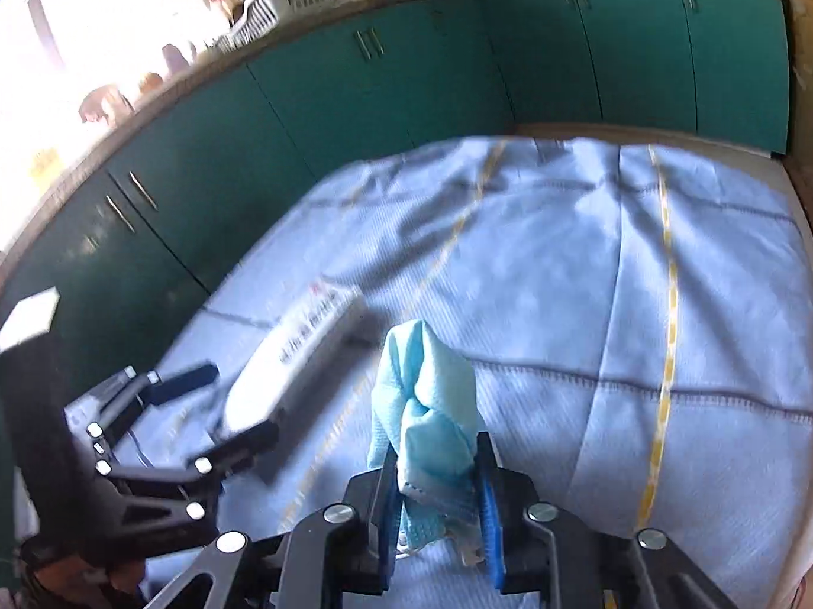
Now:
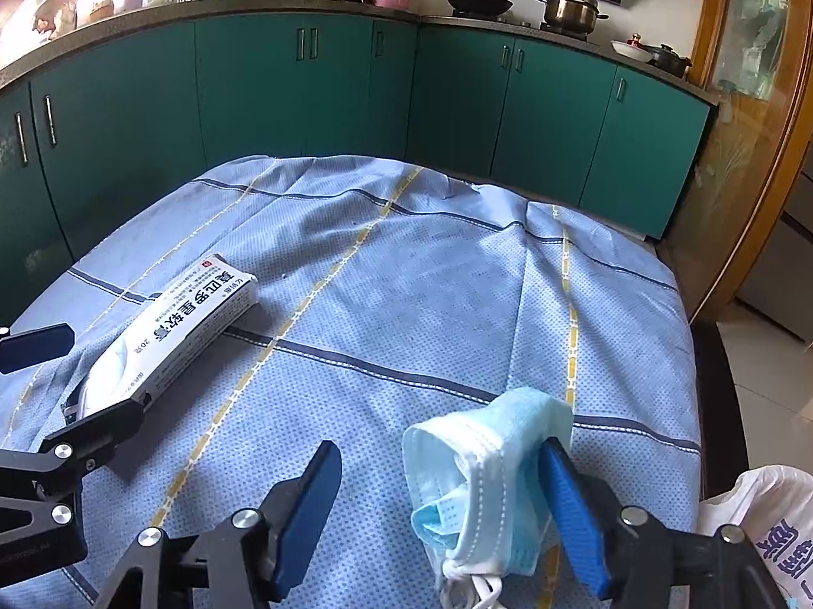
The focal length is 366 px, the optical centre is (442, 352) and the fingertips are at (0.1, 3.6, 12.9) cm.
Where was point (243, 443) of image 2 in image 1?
[360, 442]
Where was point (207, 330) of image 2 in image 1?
[326, 346]
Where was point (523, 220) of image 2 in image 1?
[616, 172]
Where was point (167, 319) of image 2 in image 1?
[287, 344]
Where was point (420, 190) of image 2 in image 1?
[510, 163]
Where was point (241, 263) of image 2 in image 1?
[349, 278]
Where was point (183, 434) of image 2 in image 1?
[312, 438]
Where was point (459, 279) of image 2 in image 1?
[555, 252]
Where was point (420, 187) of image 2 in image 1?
[510, 161]
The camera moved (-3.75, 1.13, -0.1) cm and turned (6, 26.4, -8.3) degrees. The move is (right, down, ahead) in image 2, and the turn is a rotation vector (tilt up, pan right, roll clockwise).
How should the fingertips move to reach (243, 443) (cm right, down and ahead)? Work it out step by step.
Match in image 1: (360, 442)
Lens distortion: too large to triangulate
Estimated depth ≈ 13.7 cm
Right of the camera ≈ -8.6 cm
Down from the camera ≈ 3.9 cm
From the fingertips = (right, down, depth) - fingertips = (-8.6, 3.9, 13.7) - (0.1, 3.6, 12.9) = (-8.7, 0.3, 0.8) cm
If I closed now, would that point be between the fingertips? no
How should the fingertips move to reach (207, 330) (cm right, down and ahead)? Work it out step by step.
Match in image 1: (326, 346)
Lens distortion: too large to triangulate
Estimated depth ≈ 16.4 cm
Right of the camera ≈ -12.4 cm
Down from the camera ≈ -1.2 cm
From the fingertips = (right, down, depth) - fingertips = (-12.4, -1.2, 16.4) - (0.1, 3.6, 12.9) = (-12.5, -4.8, 3.5) cm
If I closed now, would that point be between the fingertips? no
